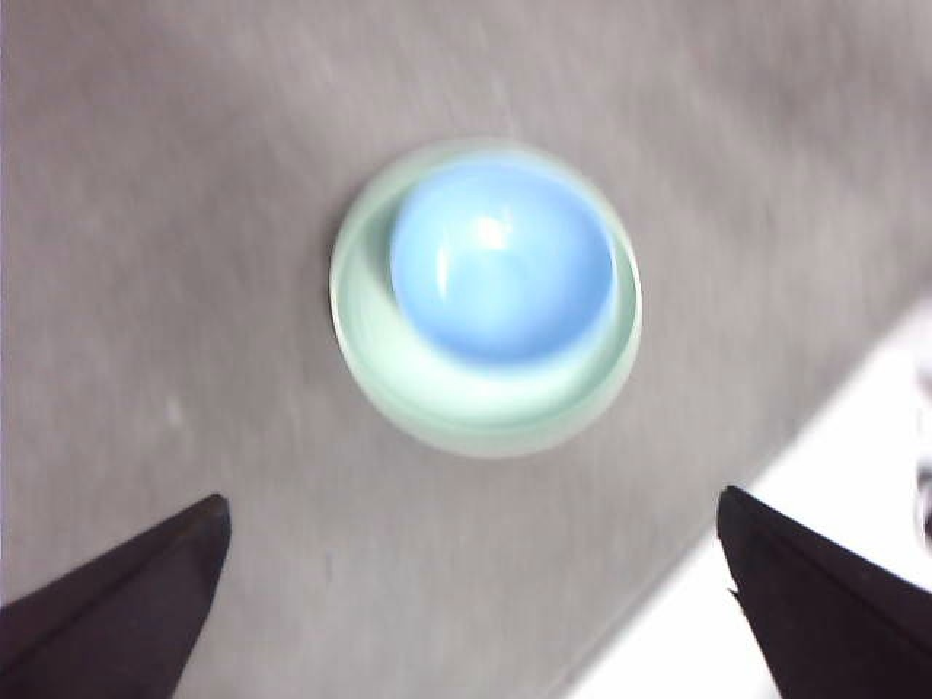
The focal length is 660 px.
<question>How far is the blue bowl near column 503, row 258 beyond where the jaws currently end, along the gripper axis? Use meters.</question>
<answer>Approximately 0.331 meters.</answer>
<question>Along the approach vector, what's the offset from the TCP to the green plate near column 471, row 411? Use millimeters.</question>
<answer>Approx. 276 millimeters.</answer>
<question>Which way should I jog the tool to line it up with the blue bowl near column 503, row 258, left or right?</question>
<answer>right</answer>
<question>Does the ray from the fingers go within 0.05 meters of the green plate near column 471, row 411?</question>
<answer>no</answer>
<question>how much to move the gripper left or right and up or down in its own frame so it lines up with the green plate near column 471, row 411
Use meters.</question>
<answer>Left by 0.005 meters and down by 0.113 meters.</answer>
